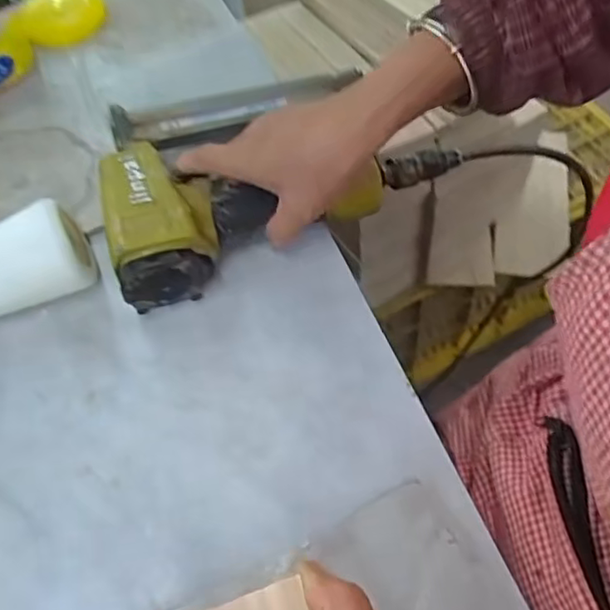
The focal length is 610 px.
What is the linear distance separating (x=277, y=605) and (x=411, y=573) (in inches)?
4.69

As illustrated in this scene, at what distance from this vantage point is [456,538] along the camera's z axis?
1.090ft

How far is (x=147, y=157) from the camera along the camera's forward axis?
1.391 feet

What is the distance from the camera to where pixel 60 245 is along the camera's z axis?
40.4 centimetres

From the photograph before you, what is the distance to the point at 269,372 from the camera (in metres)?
0.40

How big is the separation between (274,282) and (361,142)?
0.12 m

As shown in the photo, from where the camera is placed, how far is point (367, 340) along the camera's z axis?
39.8 centimetres

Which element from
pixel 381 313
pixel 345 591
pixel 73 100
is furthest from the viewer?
pixel 381 313

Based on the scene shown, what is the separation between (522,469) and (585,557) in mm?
59

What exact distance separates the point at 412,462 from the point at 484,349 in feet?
2.68

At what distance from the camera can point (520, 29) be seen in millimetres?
319

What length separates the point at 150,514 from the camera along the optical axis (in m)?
0.36

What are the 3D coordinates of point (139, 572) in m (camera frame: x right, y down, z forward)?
(-0.092, 0.149, 0.342)

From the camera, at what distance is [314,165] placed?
1.202 ft

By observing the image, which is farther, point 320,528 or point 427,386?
point 427,386

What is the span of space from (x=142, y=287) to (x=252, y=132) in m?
0.12

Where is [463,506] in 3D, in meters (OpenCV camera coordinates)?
(0.088, 0.113, 0.342)

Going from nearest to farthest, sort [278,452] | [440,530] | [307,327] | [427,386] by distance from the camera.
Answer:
[440,530] < [278,452] < [307,327] < [427,386]

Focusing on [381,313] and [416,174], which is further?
[381,313]

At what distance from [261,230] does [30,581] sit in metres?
0.26

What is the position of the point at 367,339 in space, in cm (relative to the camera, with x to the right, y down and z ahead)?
(4.1, 2.2, 39.8)

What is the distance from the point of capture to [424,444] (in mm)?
363
